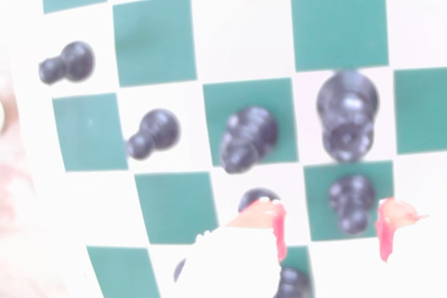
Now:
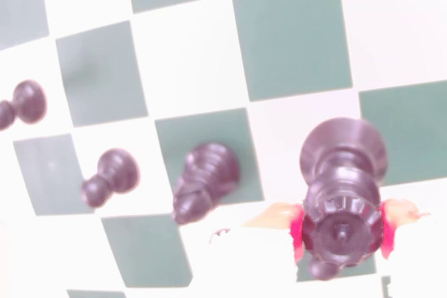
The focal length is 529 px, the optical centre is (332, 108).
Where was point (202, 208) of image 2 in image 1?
[250, 160]
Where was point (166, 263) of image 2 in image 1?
[193, 221]
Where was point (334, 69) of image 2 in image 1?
[374, 50]
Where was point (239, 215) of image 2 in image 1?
[275, 174]
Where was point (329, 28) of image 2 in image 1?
[372, 10]
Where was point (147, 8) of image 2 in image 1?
out of view
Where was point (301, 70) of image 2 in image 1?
[344, 46]
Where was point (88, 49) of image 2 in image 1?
[144, 14]
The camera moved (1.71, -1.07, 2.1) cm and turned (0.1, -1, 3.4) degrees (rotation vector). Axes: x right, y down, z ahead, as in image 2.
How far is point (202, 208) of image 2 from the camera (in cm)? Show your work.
In image 1: (250, 160)
Lens distortion: too large to triangulate
Estimated depth ≈ 15.7 cm
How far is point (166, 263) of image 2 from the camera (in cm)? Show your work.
In image 1: (193, 221)
Lens distortion: too large to triangulate
Estimated depth ≈ 20.1 cm
